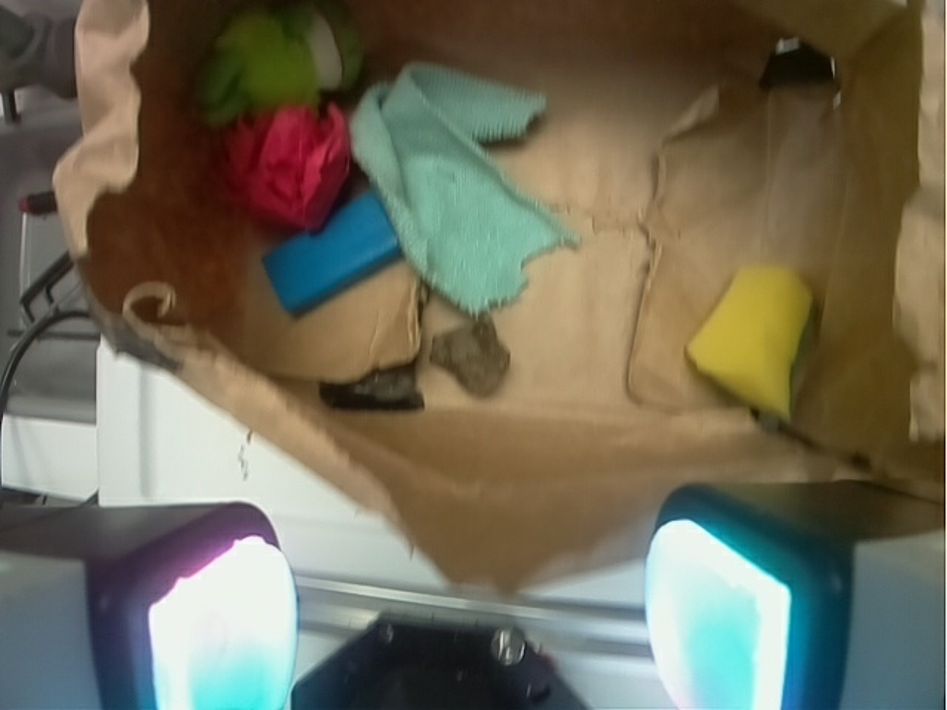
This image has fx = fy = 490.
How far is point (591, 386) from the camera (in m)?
0.237
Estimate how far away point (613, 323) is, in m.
0.237
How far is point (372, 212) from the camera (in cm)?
22.2
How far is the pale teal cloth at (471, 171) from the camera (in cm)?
21.8
